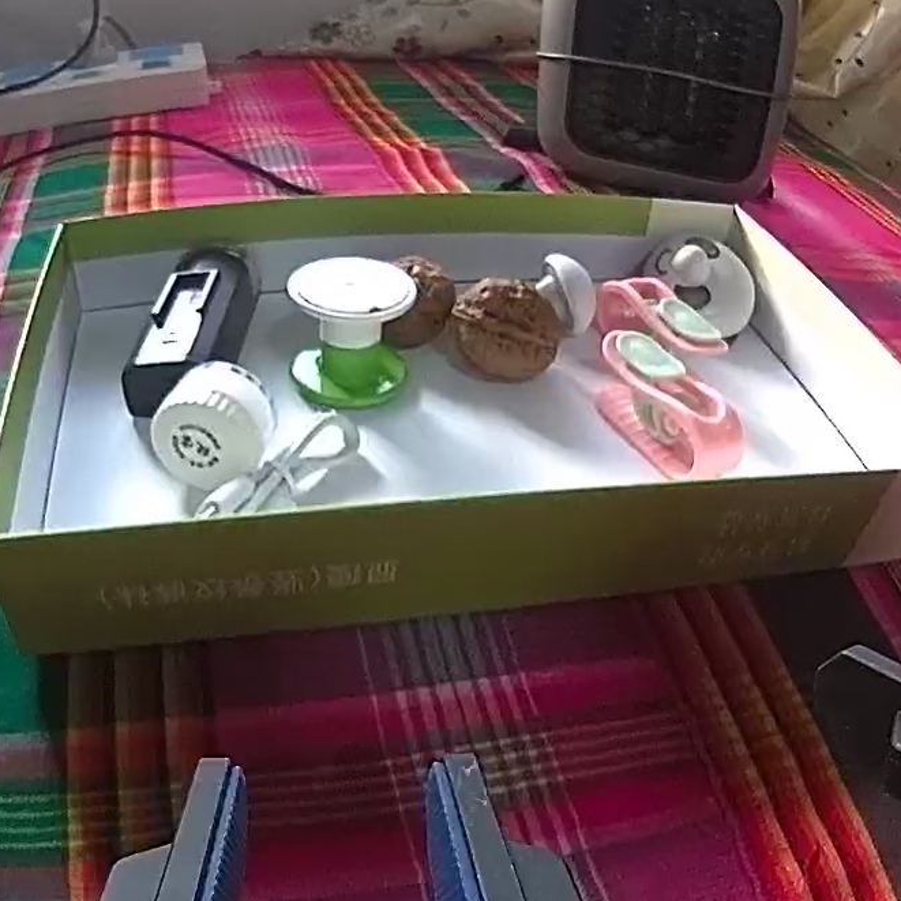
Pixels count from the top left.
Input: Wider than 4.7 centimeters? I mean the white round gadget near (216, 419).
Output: No
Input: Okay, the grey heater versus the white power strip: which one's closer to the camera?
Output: The grey heater is in front.
